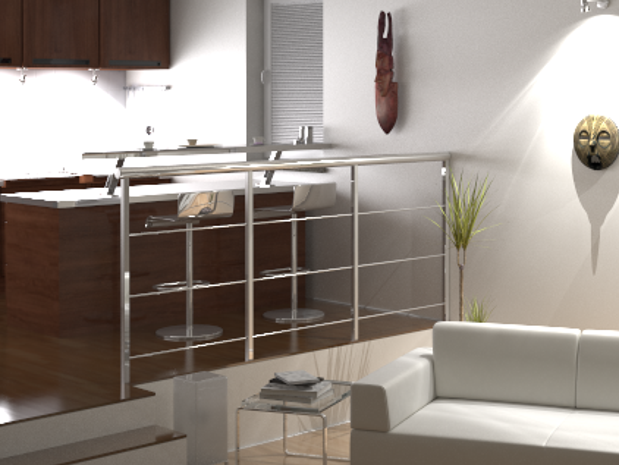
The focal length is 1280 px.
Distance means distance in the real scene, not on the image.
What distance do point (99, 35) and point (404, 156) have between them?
309cm

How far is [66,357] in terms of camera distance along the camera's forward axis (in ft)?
23.3

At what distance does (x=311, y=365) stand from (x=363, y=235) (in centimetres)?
148

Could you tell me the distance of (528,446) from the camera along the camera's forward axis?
548cm

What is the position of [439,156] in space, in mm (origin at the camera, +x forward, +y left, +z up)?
(7744, -786, 461)

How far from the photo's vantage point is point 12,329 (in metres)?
7.95

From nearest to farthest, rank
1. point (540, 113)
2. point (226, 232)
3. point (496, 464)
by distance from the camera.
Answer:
point (496, 464), point (540, 113), point (226, 232)

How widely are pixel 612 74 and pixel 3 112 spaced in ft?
16.2

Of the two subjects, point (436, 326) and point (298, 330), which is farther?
point (298, 330)

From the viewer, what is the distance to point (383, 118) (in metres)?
8.12

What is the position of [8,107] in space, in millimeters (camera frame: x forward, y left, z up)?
(9843, 2248, 946)

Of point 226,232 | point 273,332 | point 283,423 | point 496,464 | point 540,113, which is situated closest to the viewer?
point 496,464

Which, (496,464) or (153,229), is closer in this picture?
(496,464)

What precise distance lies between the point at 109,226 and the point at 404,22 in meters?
2.20

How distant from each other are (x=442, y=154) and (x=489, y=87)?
0.52 meters

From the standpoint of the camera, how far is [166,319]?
812 centimetres

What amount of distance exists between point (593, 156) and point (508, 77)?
0.76 meters

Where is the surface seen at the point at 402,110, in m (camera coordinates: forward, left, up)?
(8.10, -0.59, 0.77)

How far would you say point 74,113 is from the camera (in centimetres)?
1020

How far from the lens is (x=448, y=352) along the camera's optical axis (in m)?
6.26

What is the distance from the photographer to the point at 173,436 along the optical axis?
6.05 metres

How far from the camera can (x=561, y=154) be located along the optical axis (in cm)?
716

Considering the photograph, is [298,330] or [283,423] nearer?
[283,423]
